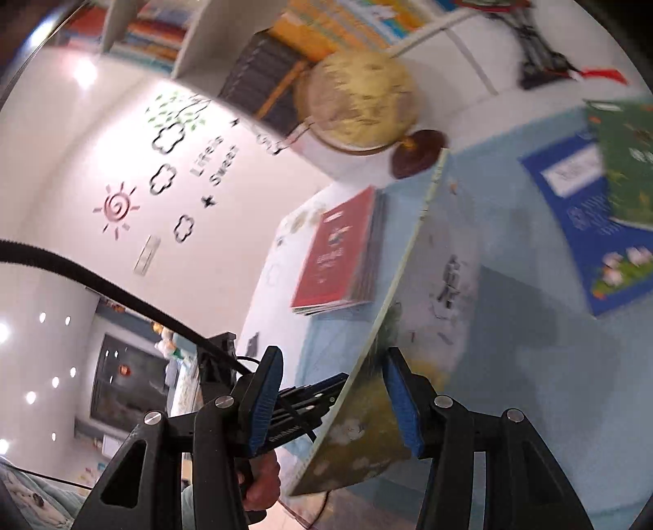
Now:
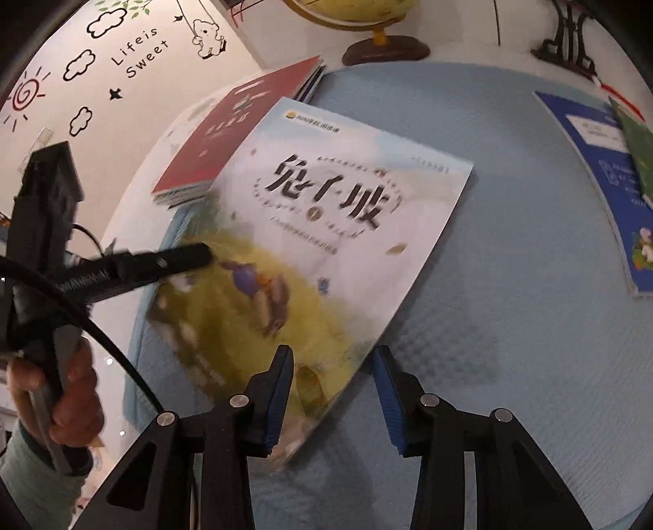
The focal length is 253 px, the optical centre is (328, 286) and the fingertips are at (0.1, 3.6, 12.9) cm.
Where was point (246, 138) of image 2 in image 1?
[351, 270]
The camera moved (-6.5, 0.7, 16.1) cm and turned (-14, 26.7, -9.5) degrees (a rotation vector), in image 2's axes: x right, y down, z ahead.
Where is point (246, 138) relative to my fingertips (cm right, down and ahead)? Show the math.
In image 1: (351, 270)
Lens distortion: too large to triangulate
Depth ≈ 18.0 cm
Right of the camera ≈ -6.9 cm
Down from the camera ≈ -12.6 cm
From the fingertips = (right, down, depth) − fingertips = (-6.9, -12.6, 18.0) − (0.1, 3.6, 12.9) = (-7.0, -16.2, 5.1) cm
Between the fingers? no
